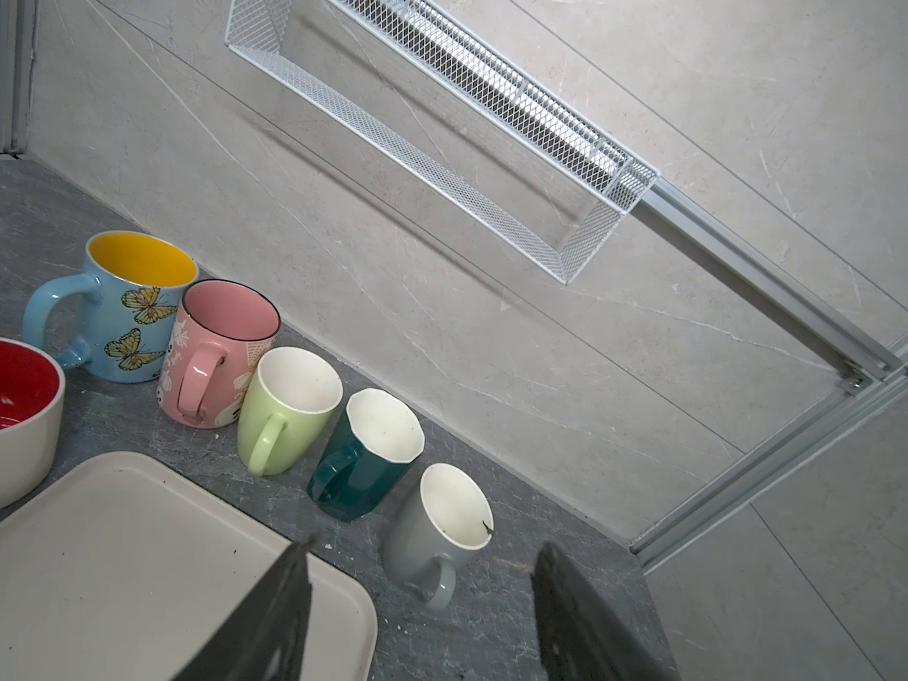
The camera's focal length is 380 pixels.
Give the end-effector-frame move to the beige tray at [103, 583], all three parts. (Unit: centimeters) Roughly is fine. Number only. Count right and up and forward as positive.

(-22, -17, +10)

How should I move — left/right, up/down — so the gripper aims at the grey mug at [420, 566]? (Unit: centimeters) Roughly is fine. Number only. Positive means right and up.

(-1, -23)

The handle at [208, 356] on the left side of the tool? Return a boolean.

True

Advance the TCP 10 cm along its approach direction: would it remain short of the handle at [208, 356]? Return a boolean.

True

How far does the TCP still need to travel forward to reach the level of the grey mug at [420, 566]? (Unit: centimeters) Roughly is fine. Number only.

16

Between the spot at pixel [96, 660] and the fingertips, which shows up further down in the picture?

The spot at pixel [96, 660]

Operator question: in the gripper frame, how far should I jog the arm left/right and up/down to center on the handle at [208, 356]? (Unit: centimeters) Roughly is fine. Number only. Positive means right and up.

(-18, -6)

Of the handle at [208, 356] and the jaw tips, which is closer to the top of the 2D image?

The handle at [208, 356]

